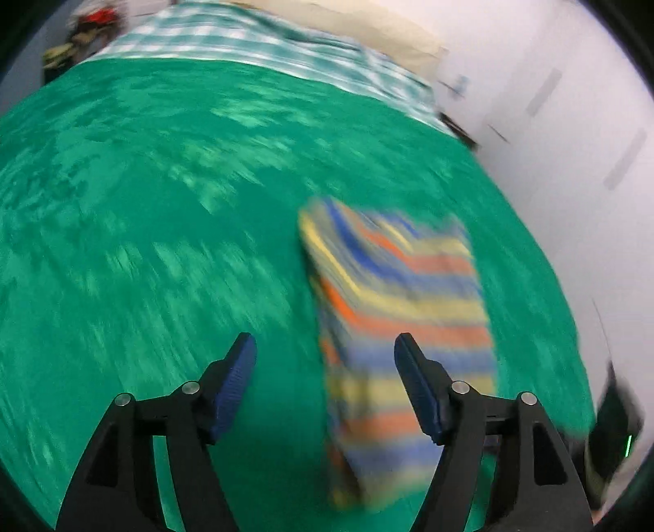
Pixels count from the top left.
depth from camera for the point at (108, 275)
about 15.2 centimeters
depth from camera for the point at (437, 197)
about 42.0 centimeters
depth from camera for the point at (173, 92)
about 34.9 centimeters
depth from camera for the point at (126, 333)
about 13.8 centimeters
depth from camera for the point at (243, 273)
about 20.2 centimeters
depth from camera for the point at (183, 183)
about 23.1 centimeters
